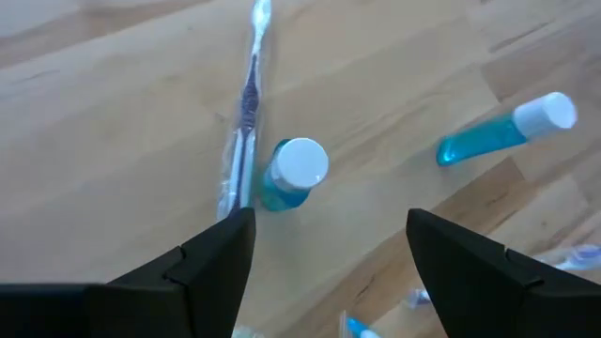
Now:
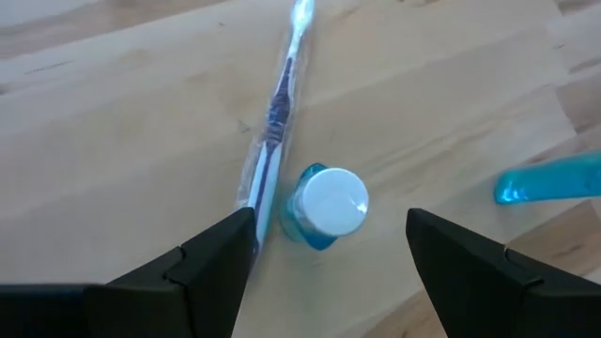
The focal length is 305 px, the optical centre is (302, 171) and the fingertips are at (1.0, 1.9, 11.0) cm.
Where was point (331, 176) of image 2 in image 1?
[297, 144]
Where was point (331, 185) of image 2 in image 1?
[299, 151]
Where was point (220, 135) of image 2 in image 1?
[198, 128]
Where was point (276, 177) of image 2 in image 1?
[253, 158]
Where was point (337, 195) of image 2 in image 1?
[304, 159]
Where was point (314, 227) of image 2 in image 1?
[289, 184]
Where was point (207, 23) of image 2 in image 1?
[177, 27]
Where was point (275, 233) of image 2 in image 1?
[256, 205]
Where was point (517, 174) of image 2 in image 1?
[454, 138]
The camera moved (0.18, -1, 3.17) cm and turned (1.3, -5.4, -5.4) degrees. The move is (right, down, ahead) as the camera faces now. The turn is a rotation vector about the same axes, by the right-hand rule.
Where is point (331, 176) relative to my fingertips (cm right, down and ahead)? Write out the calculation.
In image 1: (297, 144)
Lens distortion: small
Without the rotation = (297, 144) rotated by (-1.3, 5.4, 5.4) degrees = (328, 152)
Shift in y = 152 - 176 = -24 px
Pixels from centre = 152 - 171 = -19 px
Depth = (focal length · move down - pixels from centre · move ahead) / shift = (305 · (-1) - (-19) · 3.17) / (-24) = (-305 - (-60.23)) / (-24) = -244.77 / (-24) = 10.2 cm
Right of the camera = (x - centre x) · depth / focal length = (331 - 302) · 10.2 / 305 = 1.0 cm
Down from the camera = (y - centre y) · depth / focal length = (176 - 171) · 10.2 / 305 = 0.2 cm
From the fingertips = (right, down, depth) - fingertips = (1.0, 0.2, 10.2) - (1.0, 1.9, 11.0) = (0.0, -1.7, -0.8) cm
Is that point where the fingertips would close? no
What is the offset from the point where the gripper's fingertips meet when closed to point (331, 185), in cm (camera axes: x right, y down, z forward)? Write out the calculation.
In image 1: (299, 151)
Lens distortion: small
Without the rotation = (299, 151) rotated by (-1.3, 5.4, 5.4) degrees = (329, 159)
Shift in y = 159 - 185 = -26 px
Pixels from centre = 159 - 171 = -12 px
Depth = (focal length · move down - pixels from centre · move ahead) / shift = (305 · (-1) - (-12) · 3.17) / (-26) = (-305 - (-38.04)) / (-26) = -266.96 / (-26) = 10.3 cm
Right of the camera = (x - centre x) · depth / focal length = (331 - 302) · 10.3 / 305 = 1.0 cm
Down from the camera = (y - centre y) · depth / focal length = (185 - 171) · 10.3 / 305 = 0.5 cm
From the fingertips = (right, down, depth) - fingertips = (1.0, 0.5, 10.3) - (1.0, 1.9, 11.0) = (0.0, -1.4, -0.7) cm
Is that point where the fingertips would close? maybe
